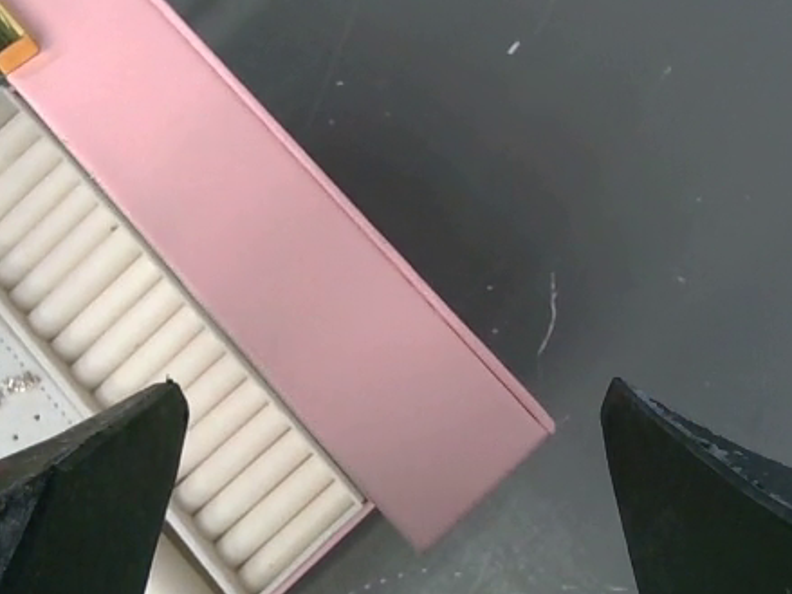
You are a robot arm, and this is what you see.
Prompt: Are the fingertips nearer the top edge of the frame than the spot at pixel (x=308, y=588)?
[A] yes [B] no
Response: A

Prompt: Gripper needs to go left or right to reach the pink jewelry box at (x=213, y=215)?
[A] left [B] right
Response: A

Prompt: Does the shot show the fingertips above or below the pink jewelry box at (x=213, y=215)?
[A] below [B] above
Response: A

